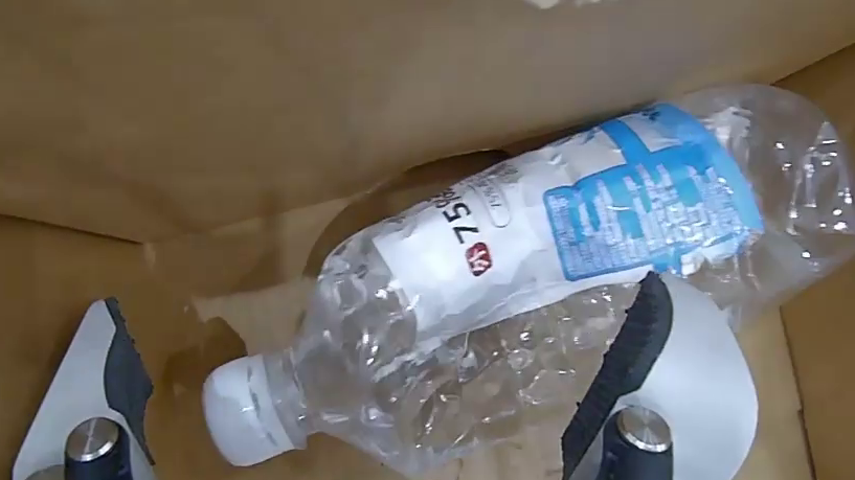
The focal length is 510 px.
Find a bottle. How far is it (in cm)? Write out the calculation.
Pixel: (465, 322)
Edge pixels: (218, 448), (838, 138)
Apparent span = sqrt((838 - 218)**2 + (448 - 138)**2) = 693 px
Real span ~ 19.4 cm
Depth = focal length * real span / apparent span = 510 * 19.4 / 693 = 14.3 cm
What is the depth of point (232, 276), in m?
0.176
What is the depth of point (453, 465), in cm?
17.4
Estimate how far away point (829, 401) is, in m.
0.158
